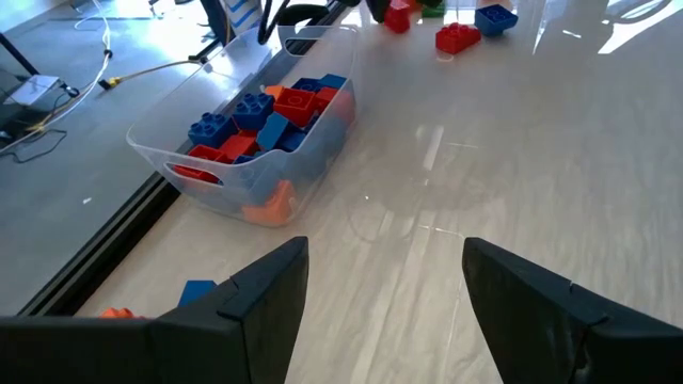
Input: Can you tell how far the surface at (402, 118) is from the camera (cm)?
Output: Approx. 35.5 centimeters
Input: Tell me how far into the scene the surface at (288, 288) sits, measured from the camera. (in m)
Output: Approx. 0.085 meters
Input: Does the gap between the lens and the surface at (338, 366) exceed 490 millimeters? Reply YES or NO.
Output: NO
